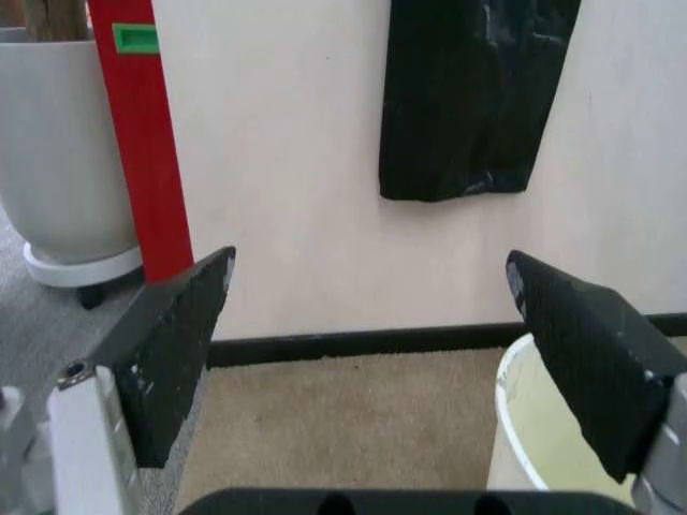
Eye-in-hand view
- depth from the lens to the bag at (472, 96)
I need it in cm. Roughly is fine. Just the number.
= 59
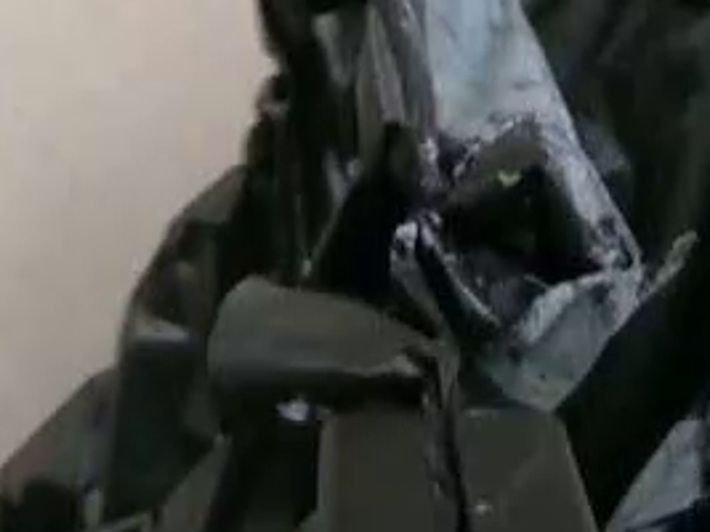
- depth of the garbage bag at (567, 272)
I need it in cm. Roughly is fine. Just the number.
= 15
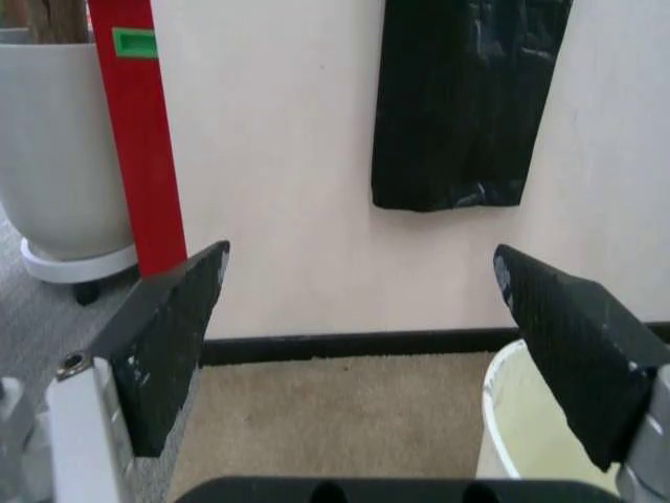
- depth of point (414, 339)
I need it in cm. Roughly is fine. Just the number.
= 83
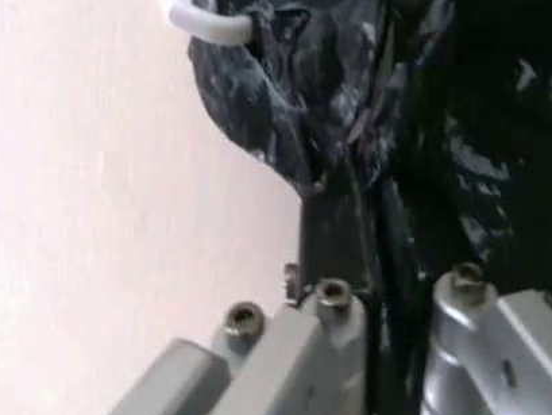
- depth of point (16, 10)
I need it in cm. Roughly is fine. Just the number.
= 22
